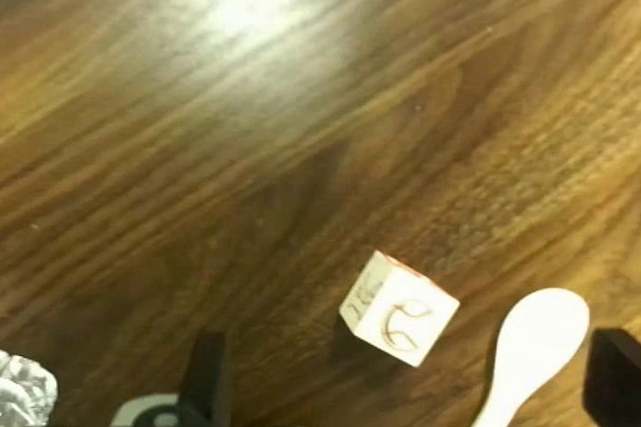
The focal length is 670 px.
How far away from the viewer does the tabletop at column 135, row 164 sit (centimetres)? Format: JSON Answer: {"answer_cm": 25.2}
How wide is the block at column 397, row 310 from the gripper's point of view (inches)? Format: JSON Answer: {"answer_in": 1.6}
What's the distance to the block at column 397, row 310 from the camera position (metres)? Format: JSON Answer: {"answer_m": 0.253}
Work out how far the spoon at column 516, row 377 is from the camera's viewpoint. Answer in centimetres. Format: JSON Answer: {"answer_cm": 29.6}
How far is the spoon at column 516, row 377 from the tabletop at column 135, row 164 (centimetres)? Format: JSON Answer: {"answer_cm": 18.7}
